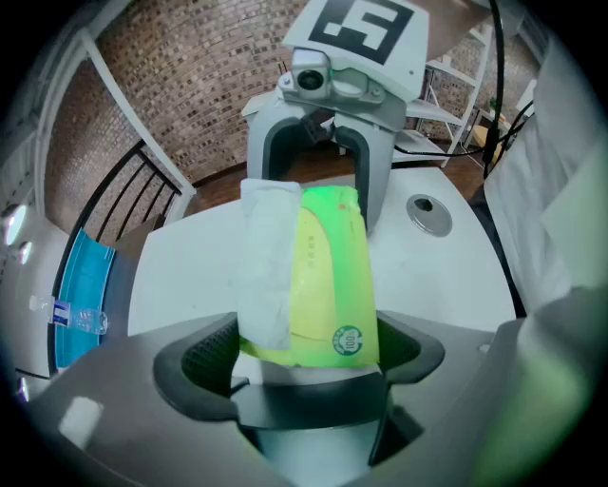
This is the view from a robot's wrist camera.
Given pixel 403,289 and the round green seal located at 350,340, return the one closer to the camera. That's the round green seal located at 350,340.
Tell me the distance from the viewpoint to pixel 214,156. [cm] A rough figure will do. It's about 141 cm away.
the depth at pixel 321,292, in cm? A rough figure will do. Approximately 9 cm.
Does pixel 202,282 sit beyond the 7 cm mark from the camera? Yes.
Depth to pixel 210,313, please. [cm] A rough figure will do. I'd say 13 cm.
